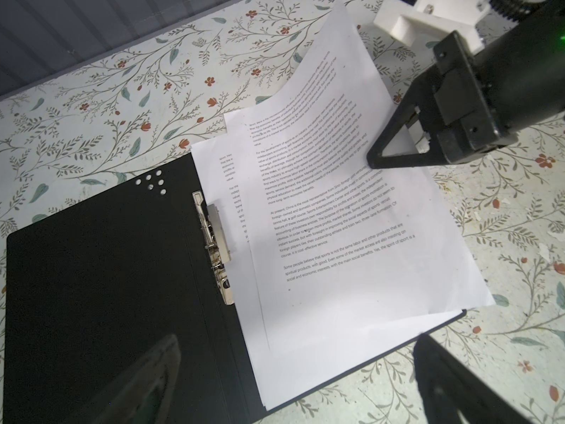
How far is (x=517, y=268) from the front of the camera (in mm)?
232

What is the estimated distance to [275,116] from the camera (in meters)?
0.34

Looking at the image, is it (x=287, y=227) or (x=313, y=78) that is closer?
(x=287, y=227)

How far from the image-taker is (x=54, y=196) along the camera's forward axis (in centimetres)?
35.8

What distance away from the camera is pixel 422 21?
16.9 cm

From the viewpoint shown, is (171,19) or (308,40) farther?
(171,19)

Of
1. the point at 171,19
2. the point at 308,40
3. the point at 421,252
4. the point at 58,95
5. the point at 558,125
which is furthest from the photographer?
the point at 171,19

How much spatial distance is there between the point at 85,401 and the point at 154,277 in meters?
0.13

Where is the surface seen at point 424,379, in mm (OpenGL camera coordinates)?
(52, -57, -83)

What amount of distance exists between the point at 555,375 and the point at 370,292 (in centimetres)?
17.2

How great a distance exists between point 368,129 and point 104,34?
515 millimetres

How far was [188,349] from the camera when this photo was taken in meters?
0.26

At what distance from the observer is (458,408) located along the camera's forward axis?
67mm

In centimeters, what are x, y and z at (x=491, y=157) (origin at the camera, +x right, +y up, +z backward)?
(25.1, 6.1, -27.2)

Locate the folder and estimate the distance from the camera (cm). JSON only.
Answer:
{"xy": [103, 294], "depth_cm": 29.5}

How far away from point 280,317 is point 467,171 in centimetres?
26.8

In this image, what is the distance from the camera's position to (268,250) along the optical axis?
0.28m

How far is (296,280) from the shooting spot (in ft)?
0.86
